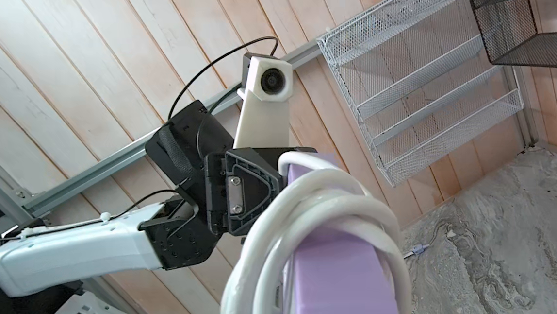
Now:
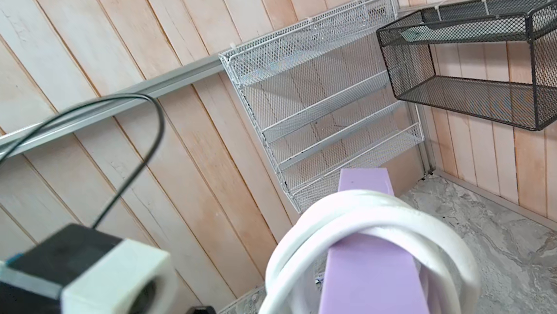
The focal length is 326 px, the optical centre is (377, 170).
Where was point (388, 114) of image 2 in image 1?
[482, 83]
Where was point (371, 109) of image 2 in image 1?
[463, 78]
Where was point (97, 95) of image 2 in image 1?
[224, 87]
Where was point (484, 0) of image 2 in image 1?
out of view
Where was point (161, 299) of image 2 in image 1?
moved
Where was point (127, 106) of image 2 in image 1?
hidden
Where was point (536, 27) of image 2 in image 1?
out of view
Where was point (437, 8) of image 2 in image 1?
out of view
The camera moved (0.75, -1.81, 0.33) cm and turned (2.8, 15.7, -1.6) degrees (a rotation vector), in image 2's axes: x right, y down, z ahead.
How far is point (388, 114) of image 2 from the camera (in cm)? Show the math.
In image 1: (482, 83)
Lens distortion: small
Corrected for the turn = (482, 83) rotated by (-2.8, -15.7, 1.6) degrees = (391, 105)
Parallax in y = 105 - 114 = -9 px, too small to triangulate
Estimated depth ≈ 72.1 cm
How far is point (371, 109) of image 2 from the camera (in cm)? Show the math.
In image 1: (463, 78)
Lens distortion: small, but non-square pixels can throw off triangulation
Estimated depth ≈ 72.2 cm
